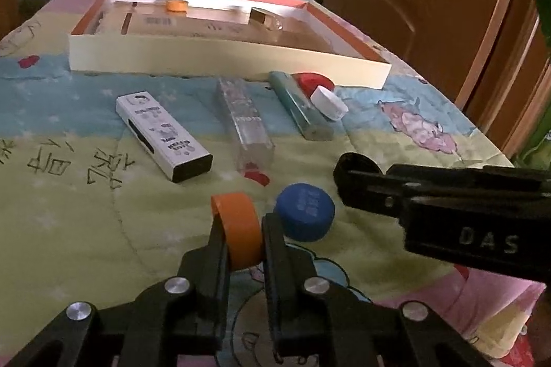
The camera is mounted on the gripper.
which direction does the orange bottle cap at (237,228) need to be dragged to reach the quilted cloth at (6,218), right or left?
Answer:
left
Is the orange bottle cap at (237,228) narrow enough to go between the gripper's fingers at their full opening of 3 cm? (Y/N)
Answer:
Y
